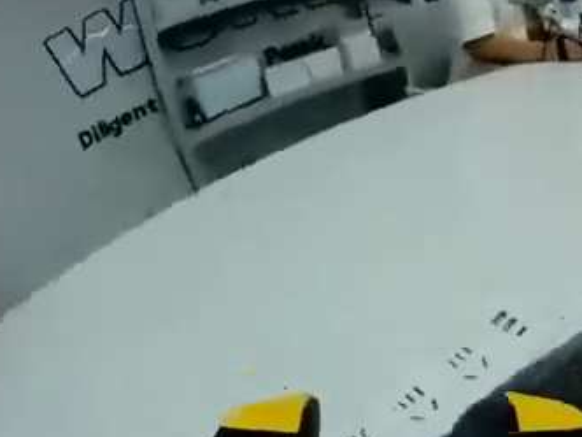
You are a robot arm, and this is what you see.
Input: How far into the scene is pixel 397,369, counting from the camera? Tell me briefly.
Output: Approximately 21.9cm.
Input: Quick one: depth of pixel 376,292? Tell me briefly.
Output: Maybe 29.3cm.
Input: Camera distance of pixel 248,390? Answer in a sentence.
Output: I'd estimate 25.1cm.
Input: Camera-to-pixel 205,169 range? Tell me briefly.
Output: Roughly 228.0cm.
